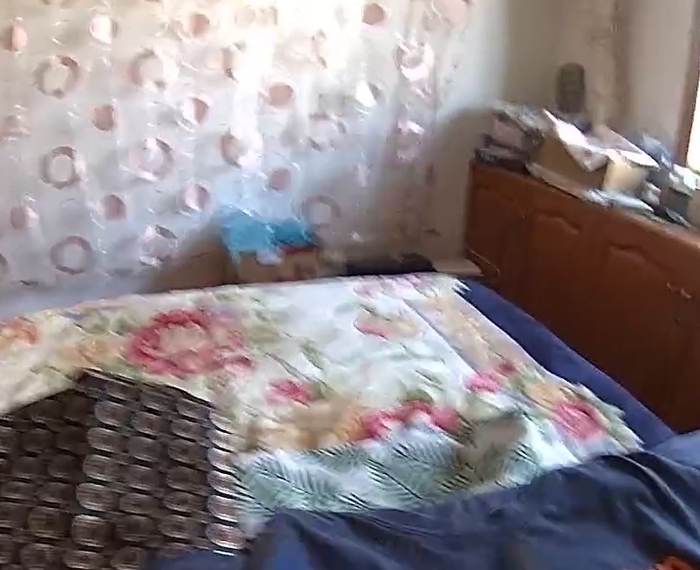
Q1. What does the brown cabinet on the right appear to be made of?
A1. It appears to be made of wood.

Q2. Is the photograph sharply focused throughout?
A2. No, the photograph appears somewhat blurred.

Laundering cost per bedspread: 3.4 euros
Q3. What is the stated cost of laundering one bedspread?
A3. 3.4 euros

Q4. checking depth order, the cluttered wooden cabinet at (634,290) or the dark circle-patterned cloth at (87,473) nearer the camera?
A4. The dark circle-patterned cloth

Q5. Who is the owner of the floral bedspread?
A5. The photograph cannot show that.

